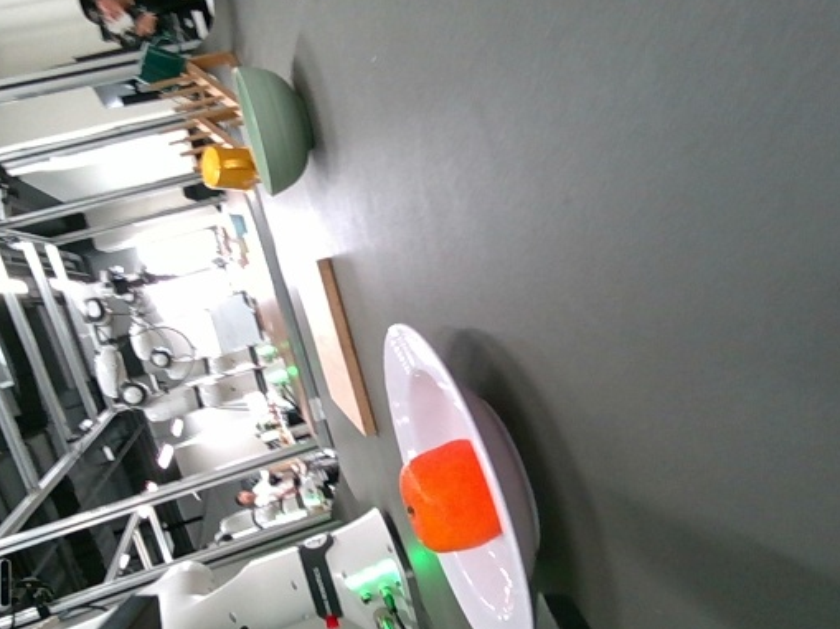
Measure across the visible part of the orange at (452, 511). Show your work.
Actual size ≈ 6.3 cm
Edge pixels: (429, 449), (467, 549)
Size in the image = √((467 - 429)² + (549 - 449)²) = 107 px
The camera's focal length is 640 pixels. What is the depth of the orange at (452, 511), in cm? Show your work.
Distance from the camera = focal length × actual size / size in the image = 640 × 6.3 / 107 = 37.7 cm
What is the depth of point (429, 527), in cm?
37.3
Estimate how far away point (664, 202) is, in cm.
17.8
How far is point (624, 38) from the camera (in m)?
0.174
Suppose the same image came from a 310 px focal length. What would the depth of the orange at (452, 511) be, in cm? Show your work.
Distance from the camera = focal length × actual size / size in the image = 310 × 6.3 / 107 = 18.3 cm
